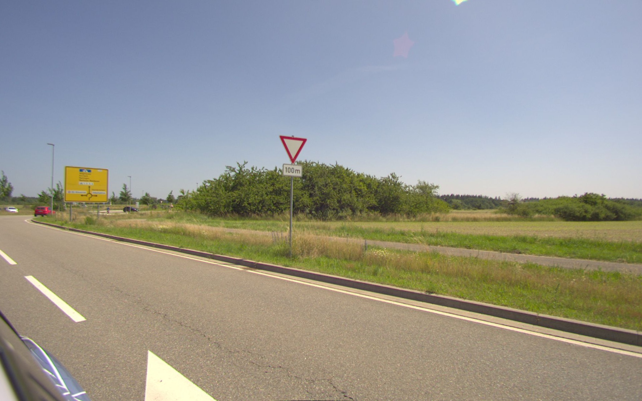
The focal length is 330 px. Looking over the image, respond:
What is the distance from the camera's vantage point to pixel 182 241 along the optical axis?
14.2 meters

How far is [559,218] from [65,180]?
228ft

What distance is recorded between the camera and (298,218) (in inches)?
1634

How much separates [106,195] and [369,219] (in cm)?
3121

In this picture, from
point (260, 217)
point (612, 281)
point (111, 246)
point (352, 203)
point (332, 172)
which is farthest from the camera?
point (332, 172)

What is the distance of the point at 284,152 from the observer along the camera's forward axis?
9046 mm

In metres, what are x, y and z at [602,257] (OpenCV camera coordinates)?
(8.40, 1.66, 9.79)

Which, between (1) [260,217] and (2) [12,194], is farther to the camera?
(2) [12,194]

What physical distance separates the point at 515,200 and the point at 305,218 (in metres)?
40.0

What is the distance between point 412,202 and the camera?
177ft

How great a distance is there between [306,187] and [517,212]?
3883cm

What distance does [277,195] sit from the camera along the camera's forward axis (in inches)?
1711

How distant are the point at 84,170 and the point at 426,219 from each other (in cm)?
4075

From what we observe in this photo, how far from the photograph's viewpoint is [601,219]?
58074 mm

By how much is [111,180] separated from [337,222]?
25326 millimetres

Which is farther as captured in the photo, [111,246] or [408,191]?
[408,191]

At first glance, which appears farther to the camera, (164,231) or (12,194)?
(12,194)

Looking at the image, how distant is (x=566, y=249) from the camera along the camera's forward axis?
441 inches

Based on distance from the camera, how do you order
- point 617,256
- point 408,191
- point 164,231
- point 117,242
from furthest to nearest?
point 408,191, point 164,231, point 117,242, point 617,256

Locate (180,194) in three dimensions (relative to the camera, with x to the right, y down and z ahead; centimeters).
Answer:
(-1698, -59, 4169)

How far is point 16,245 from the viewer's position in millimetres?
13018

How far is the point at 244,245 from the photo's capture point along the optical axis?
11810 millimetres

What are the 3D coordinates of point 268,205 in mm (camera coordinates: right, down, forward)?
(-5885, 667, 41233)
